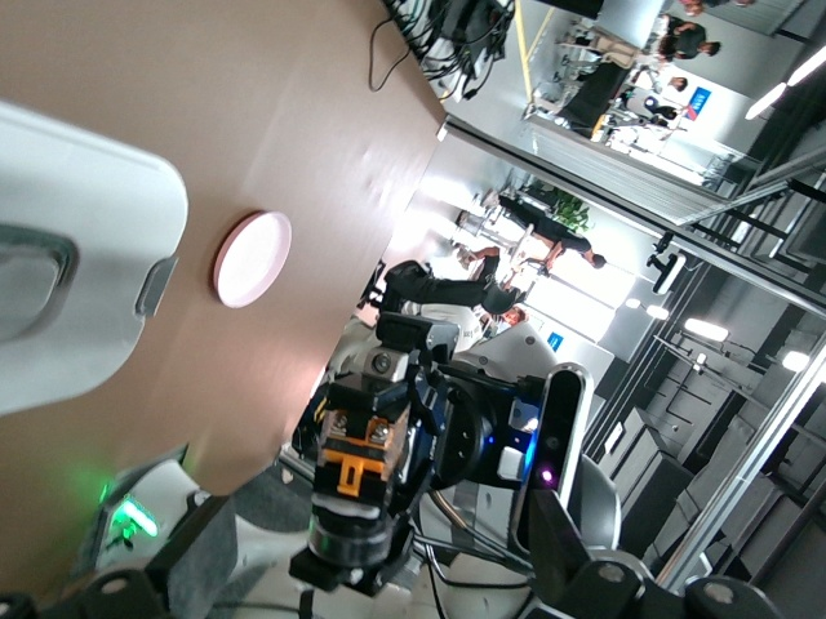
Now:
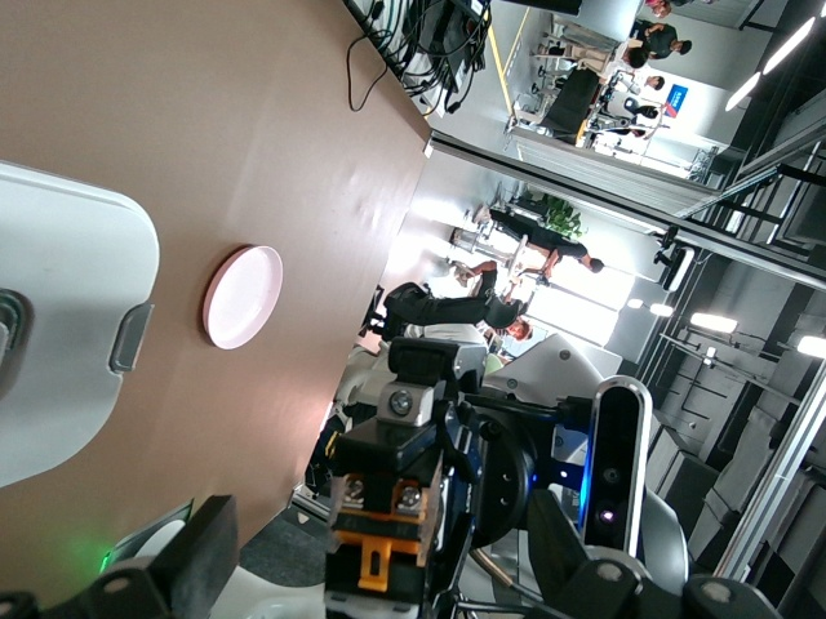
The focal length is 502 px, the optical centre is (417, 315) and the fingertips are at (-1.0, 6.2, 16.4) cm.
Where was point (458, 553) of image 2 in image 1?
[417, 488]
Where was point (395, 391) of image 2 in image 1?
[378, 353]
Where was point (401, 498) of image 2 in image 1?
[374, 430]
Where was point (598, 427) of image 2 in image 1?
[546, 402]
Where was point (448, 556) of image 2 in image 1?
[410, 489]
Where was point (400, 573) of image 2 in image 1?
[368, 483]
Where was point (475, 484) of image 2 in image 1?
[438, 437]
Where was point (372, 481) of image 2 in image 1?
[354, 417]
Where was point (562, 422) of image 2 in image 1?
[518, 396]
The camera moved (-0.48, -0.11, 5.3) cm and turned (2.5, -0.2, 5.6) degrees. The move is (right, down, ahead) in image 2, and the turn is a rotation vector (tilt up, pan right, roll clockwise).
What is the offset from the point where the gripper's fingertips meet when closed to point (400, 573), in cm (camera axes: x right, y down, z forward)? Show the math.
Same point in image 1: (368, 483)
Lens distortion: small
Without the rotation = (368, 483) rotated by (-2.5, 0.2, -5.6) degrees = (387, 512)
Shift in y = 512 - 573 = -61 px
Pixels from centre = 512 - 315 = 197 px
Depth = (focal length × move down - pixels from centre × move ahead) / shift = (502 × (-0.11) - 197 × 5.3) / (-61) = (-55.22 - 1044.1) / (-61) = -1099.32 / (-61) = 18.0 cm
Right of the camera = (x - centre x) × depth / focal length = (400 - 417) × 18.0 / 502 = -0.6 cm
Down from the camera = (y - centre y) × depth / focal length = (573 - 315) × 18.0 / 502 = 9.3 cm
Offset = (right, down, depth) - fingertips = (-0.6, 9.3, 18.0) - (-1.0, 6.2, 16.4) = (0.4, 3.1, 1.6) cm
Between the fingers? no
